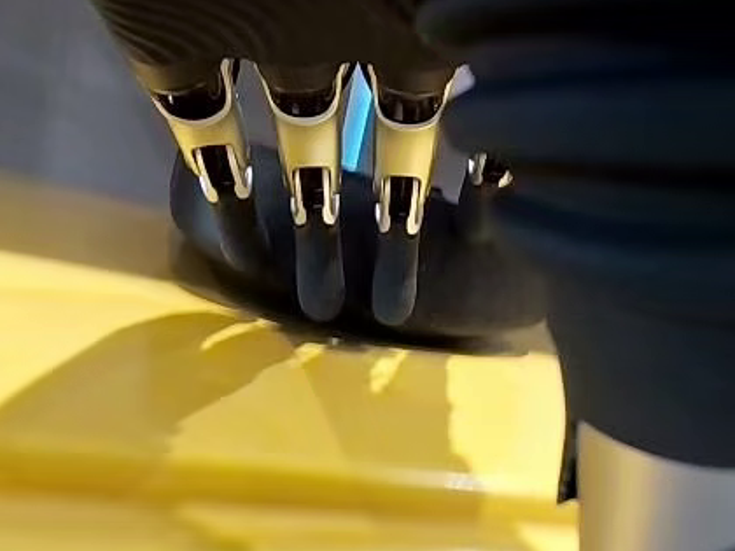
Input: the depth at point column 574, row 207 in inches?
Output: 2.3
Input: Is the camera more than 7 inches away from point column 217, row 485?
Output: no
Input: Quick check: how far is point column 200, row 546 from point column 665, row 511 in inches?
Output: 2.7
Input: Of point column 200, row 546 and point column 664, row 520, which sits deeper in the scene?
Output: point column 200, row 546
